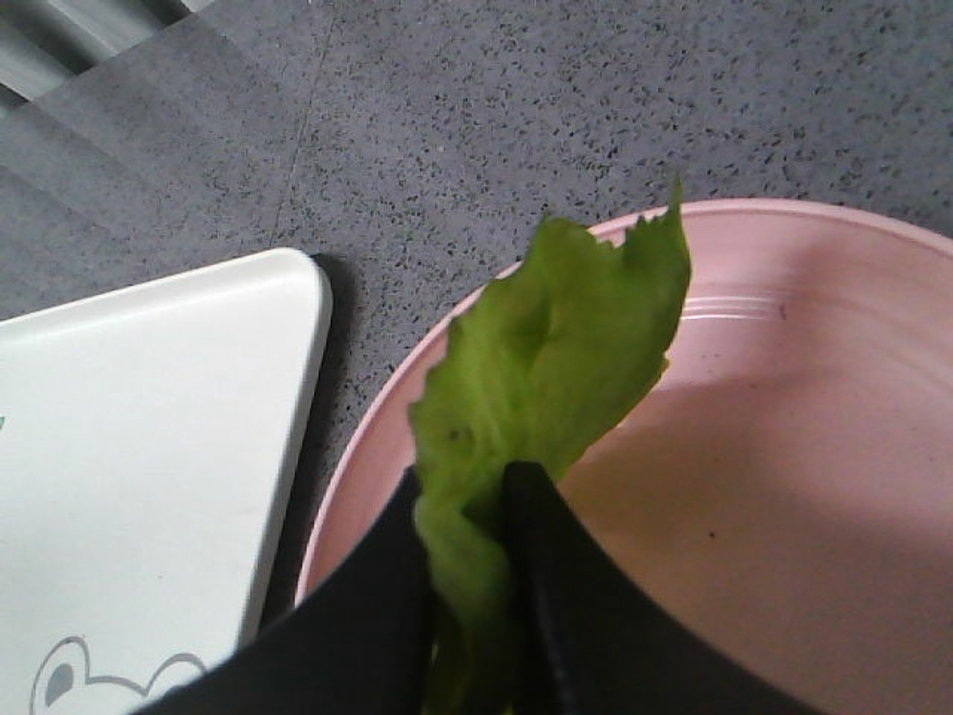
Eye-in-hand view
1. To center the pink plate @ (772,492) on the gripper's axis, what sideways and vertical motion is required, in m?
Move 0.069 meters to the right and 0.024 meters down.
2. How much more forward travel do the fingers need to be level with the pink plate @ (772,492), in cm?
Estimated 4.4 centimeters.
